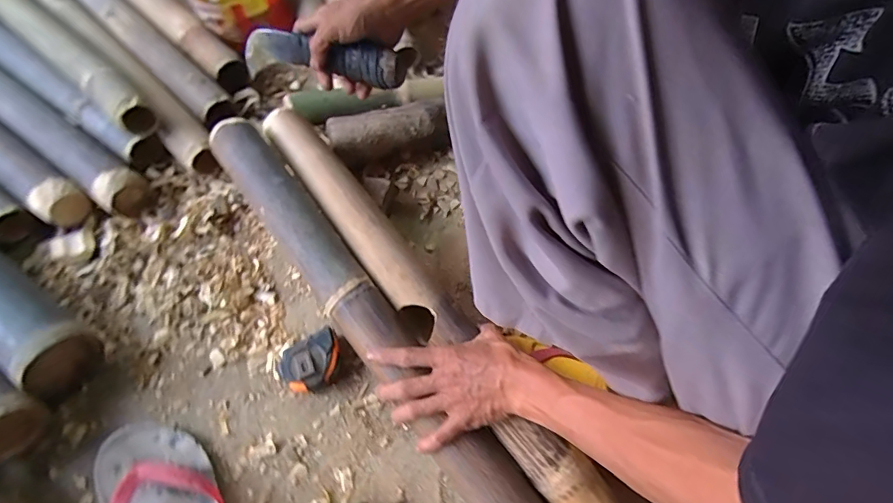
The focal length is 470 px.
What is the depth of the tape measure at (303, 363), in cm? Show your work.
Edges: (278, 376), (339, 344)
Physical size across the view ≈ 7.8 cm
Size in pixels = √((339 - 278)² + (376 - 344)²) = 69 px
Distance from the camera = focal length × physical size / size in pixels = 470 × 7.8 / 69 = 53.1 cm
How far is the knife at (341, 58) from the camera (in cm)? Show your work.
Edges: (245, 45), (410, 68)
Physical size across the view ≈ 18.3 cm
Size in pixels = √((410 - 245)² + (68 - 45)²) = 167 px
Distance from the camera = focal length × physical size / size in pixels = 470 × 18.3 / 167 = 51.5 cm
